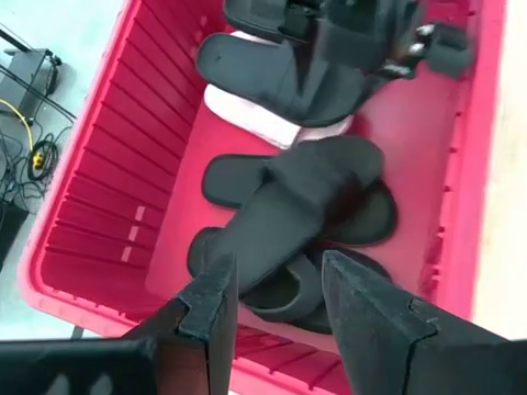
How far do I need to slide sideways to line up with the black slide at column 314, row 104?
7.5 cm right.

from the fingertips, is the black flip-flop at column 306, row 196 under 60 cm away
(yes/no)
Yes.

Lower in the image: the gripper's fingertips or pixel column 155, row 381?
Pixel column 155, row 381.

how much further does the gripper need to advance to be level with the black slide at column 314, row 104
Approximately 37.9 cm.

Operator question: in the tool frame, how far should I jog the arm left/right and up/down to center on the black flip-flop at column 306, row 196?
5.6 cm right / 7.9 cm down.

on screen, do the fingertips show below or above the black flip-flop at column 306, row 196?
Below.

